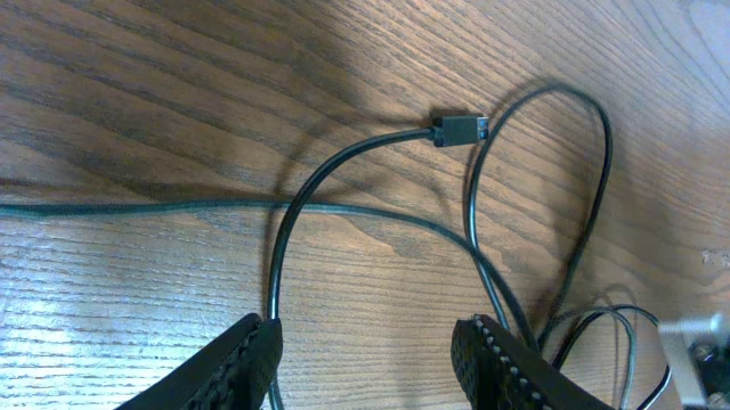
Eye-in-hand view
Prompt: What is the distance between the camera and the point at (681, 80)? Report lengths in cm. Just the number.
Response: 32.1

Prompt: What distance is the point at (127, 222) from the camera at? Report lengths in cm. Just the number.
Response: 12.6

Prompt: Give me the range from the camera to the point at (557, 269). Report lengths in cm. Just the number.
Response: 25.7

